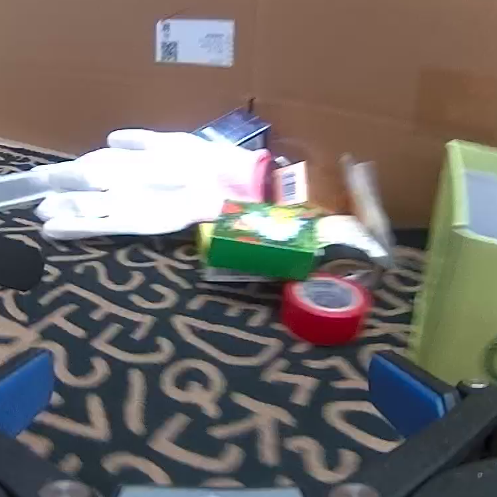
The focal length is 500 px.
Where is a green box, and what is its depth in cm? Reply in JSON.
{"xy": [272, 240], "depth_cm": 27.5}
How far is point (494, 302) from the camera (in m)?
0.186
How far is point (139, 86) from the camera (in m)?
0.462
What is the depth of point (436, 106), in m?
0.350
